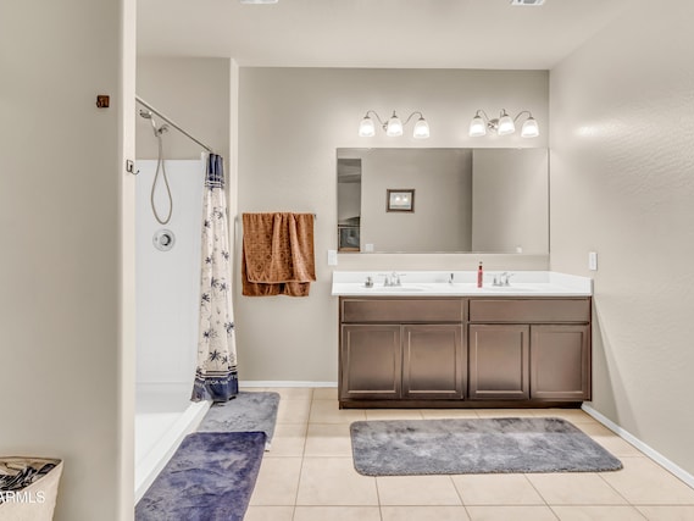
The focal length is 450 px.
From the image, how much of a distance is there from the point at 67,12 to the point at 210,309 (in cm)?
195

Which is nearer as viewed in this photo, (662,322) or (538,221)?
(662,322)

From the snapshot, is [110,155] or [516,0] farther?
[516,0]

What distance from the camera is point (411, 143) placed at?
143 inches

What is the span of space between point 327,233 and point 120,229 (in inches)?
85.1

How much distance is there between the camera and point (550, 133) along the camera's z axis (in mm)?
3642

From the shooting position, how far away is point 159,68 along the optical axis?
340cm

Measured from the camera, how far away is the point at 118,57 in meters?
1.54

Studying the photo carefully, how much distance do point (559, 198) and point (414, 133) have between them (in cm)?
125

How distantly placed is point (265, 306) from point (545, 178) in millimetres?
2529

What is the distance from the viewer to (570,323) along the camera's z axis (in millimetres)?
3093

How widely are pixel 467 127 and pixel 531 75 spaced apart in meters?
0.67

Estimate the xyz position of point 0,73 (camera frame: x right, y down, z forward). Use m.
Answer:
(-1.19, -0.64, 1.54)

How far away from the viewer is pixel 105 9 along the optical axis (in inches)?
60.0

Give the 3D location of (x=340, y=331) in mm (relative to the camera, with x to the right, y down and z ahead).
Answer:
(-42, 488, 3074)

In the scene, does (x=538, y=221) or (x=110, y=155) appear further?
(x=538, y=221)

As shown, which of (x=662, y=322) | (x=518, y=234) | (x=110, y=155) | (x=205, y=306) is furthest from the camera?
(x=518, y=234)

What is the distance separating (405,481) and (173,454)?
123cm

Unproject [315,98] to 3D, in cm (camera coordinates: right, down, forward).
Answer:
(-26, -131, 359)

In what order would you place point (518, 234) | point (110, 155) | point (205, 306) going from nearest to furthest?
point (110, 155), point (205, 306), point (518, 234)

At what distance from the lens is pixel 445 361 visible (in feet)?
10.2

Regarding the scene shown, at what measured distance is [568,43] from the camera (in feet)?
10.3

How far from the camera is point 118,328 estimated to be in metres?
1.58
